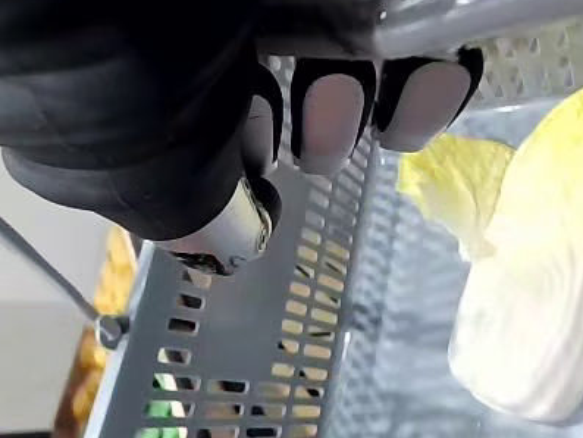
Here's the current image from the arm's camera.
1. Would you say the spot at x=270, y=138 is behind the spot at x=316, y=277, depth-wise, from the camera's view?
no
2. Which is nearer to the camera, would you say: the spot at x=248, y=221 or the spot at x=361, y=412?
the spot at x=248, y=221
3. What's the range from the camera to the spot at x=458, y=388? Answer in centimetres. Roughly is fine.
28 centimetres
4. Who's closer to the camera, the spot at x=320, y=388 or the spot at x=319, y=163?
the spot at x=319, y=163
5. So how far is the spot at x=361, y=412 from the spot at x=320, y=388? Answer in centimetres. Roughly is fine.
3 centimetres
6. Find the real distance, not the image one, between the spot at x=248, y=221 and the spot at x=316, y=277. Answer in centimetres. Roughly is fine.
21 centimetres
